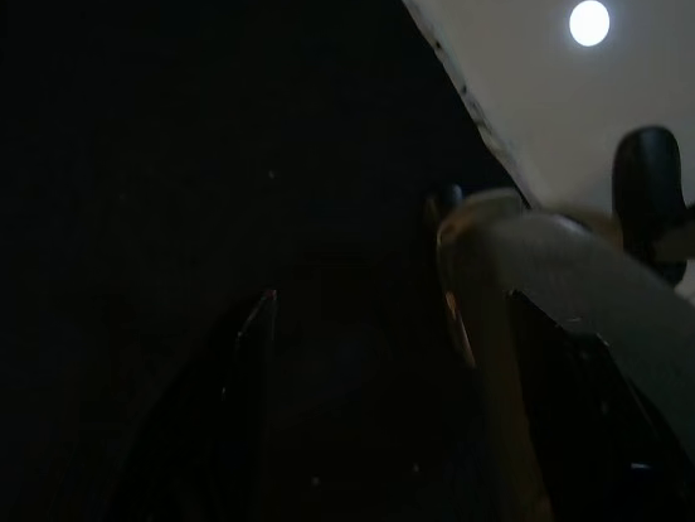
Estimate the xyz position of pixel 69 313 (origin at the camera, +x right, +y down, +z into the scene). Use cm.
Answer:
(-31.0, 5.8, 56.9)

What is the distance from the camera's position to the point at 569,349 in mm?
84

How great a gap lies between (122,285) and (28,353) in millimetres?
135

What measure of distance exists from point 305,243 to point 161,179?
0.560 feet

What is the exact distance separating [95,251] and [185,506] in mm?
561

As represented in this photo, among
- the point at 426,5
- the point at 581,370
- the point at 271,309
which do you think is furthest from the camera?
the point at 426,5

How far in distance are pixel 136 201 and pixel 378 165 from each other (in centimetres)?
26.7

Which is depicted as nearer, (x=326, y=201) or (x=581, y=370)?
(x=581, y=370)

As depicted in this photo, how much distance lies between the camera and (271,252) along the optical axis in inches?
22.05

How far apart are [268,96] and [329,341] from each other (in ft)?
0.90

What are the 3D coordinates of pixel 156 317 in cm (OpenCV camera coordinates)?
(-21.4, 6.3, 57.1)

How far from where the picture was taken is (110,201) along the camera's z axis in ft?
1.82

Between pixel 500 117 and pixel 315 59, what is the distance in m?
0.21

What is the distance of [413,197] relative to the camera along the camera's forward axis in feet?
1.81

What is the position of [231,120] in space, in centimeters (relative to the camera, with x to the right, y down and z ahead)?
(-12.5, -15.1, 54.7)

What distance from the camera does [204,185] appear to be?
21.78 inches

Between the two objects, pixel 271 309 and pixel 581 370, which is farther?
pixel 271 309

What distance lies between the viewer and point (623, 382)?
7.8 centimetres

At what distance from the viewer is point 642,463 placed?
6.6 cm

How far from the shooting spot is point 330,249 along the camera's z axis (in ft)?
1.83

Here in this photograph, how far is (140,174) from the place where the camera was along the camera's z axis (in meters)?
0.55

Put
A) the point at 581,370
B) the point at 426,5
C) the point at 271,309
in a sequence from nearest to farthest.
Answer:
the point at 581,370 → the point at 271,309 → the point at 426,5
